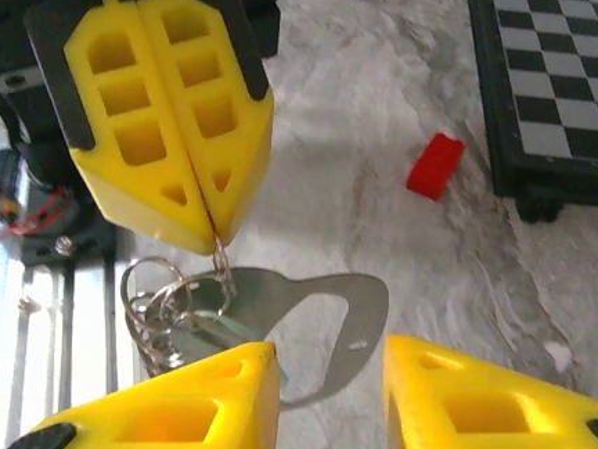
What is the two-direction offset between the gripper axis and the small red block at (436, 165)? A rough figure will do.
10 centimetres right, then 14 centimetres down.

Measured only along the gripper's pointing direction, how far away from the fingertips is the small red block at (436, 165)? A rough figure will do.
Approximately 37 centimetres.

